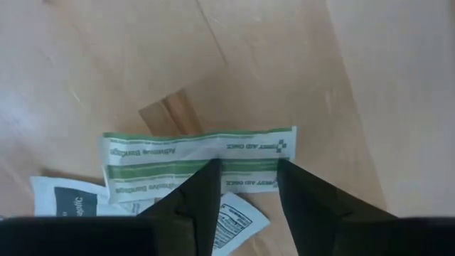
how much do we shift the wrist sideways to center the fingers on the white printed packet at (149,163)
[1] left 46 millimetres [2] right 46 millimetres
1

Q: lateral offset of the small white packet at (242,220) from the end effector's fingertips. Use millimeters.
left 4 millimetres

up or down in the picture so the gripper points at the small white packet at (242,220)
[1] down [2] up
1

